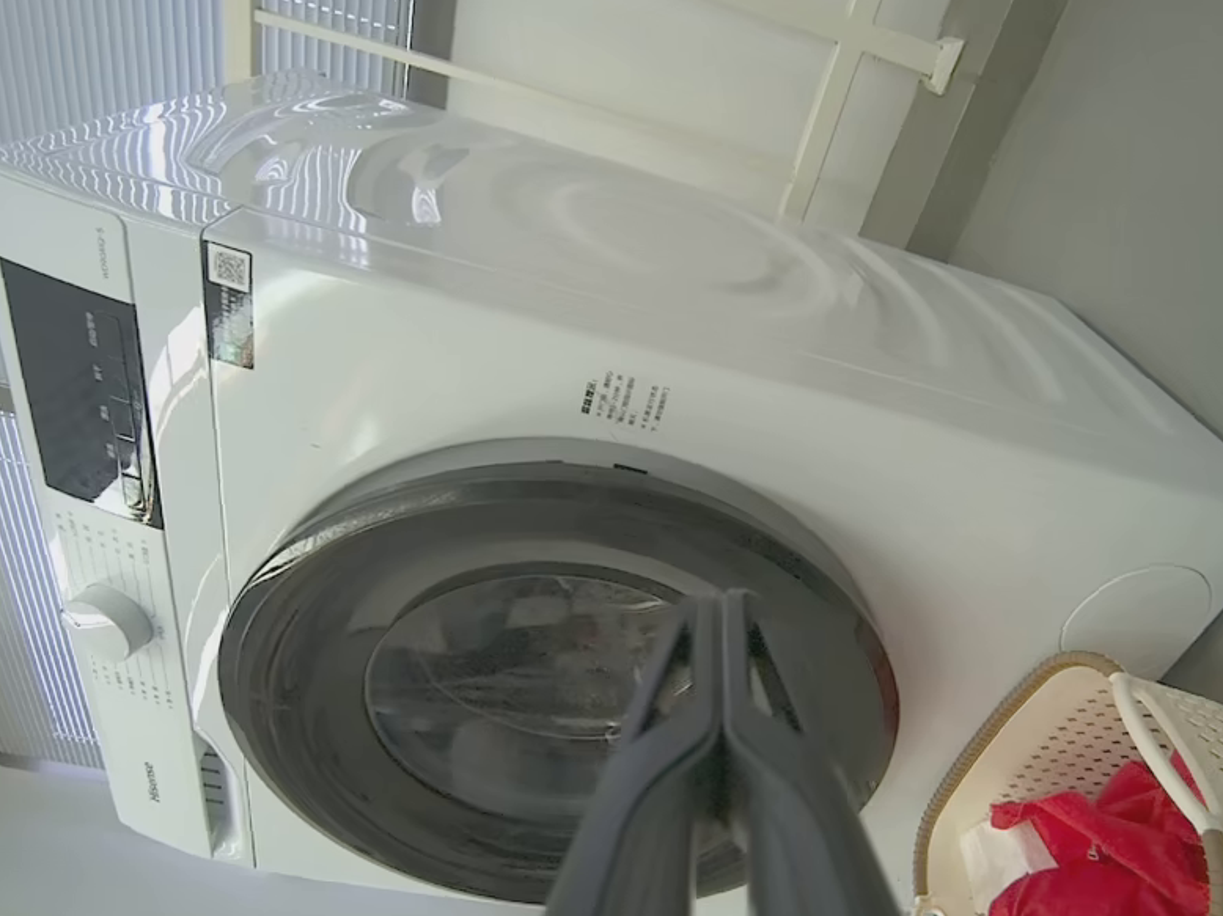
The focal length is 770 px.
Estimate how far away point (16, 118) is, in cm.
116.2
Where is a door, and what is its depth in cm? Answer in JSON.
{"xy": [321, 633], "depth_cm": 47.7}
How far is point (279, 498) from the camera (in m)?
0.456
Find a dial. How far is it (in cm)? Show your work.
Pixel: (101, 616)
Edge pixels: (82, 592), (130, 656)
Apparent span = √((130 - 82)² + (656 - 592)²) = 80 px
True span ≈ 5.3 cm
Depth = focal length · true span / apparent span = 770 · 5.3 / 80 = 51.0 cm
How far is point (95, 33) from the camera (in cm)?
110.8
